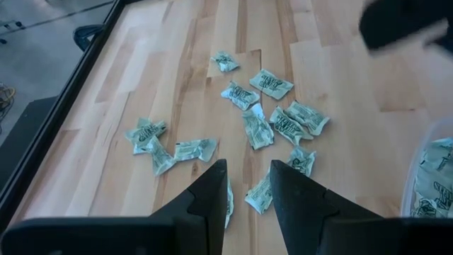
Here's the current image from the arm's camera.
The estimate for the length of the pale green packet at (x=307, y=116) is 47mm.
